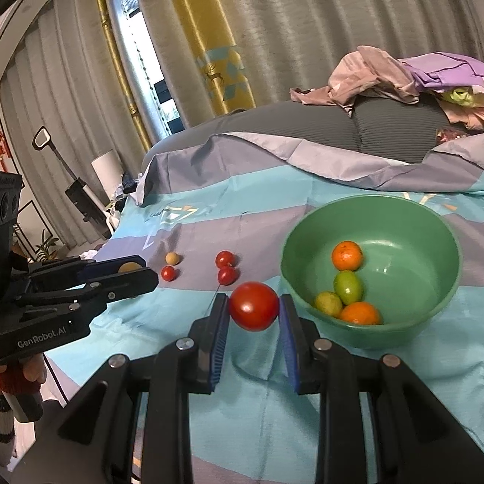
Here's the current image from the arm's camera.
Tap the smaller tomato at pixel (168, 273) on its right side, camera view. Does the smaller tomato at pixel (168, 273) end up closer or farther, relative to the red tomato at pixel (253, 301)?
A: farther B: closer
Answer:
A
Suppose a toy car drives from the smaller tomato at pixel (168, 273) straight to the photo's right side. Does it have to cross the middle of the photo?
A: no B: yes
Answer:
B
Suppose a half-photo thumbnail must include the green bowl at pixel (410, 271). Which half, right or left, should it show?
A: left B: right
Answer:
B
